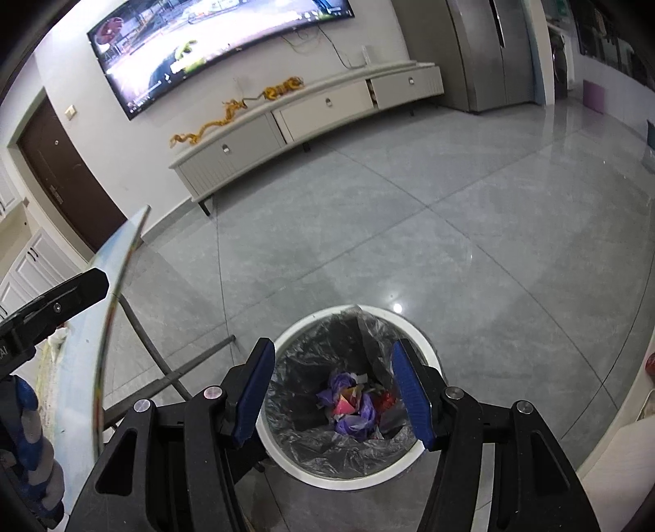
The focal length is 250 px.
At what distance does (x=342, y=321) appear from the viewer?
1.102ft

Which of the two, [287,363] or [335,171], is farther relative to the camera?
[335,171]

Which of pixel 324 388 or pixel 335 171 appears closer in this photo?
pixel 324 388

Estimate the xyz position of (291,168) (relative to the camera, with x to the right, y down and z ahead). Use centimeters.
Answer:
(-24.2, -63.7, 135.2)

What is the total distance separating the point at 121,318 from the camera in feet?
3.501

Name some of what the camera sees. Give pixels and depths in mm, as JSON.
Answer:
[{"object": "bin", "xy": [422, 341], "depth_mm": 282}]

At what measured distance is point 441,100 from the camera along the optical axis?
1385 mm

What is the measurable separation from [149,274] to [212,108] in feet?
3.557

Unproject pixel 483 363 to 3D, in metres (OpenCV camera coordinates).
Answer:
(0.327, 0.183, 0.458)

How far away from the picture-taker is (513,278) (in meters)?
0.548

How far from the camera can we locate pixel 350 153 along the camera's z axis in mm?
1260

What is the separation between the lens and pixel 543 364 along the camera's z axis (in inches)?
15.58

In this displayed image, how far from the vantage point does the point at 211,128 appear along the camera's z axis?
3.866ft

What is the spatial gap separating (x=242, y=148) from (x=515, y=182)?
1.341 meters

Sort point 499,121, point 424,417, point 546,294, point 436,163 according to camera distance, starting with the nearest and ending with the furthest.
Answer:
point 424,417
point 546,294
point 436,163
point 499,121

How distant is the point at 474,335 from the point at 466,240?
30.7cm

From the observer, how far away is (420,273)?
660 mm

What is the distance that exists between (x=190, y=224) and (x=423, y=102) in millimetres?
1879
